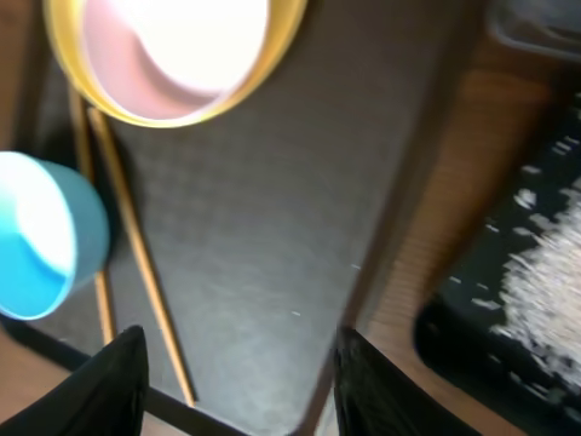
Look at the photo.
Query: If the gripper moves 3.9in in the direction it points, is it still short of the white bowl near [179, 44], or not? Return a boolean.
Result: true
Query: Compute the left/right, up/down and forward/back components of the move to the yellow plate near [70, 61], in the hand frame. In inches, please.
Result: 4.8in left / 2.2in up / 9.1in forward
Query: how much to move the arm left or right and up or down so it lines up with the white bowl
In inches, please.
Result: 1.6in left / 2.6in up
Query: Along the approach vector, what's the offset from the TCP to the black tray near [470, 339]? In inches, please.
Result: roughly 4.6in
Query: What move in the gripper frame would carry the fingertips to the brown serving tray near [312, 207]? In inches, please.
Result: 2.0in right / 1.2in down / 6.6in forward
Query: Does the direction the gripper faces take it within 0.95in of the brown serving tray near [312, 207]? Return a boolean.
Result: false
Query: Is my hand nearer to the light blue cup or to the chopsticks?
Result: the chopsticks
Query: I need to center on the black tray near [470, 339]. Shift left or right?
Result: right
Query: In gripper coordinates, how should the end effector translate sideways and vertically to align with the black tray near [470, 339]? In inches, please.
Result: 5.7in right / 3.8in down
